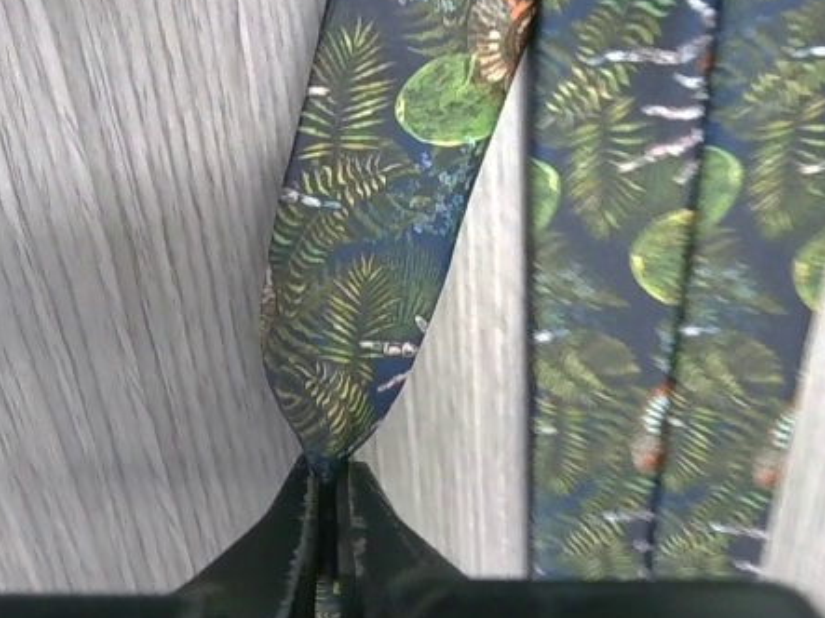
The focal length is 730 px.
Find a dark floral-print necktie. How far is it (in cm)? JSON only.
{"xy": [703, 56], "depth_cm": 11.9}
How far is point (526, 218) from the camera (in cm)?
13.2
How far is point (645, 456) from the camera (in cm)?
15.2
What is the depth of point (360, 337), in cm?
13.0
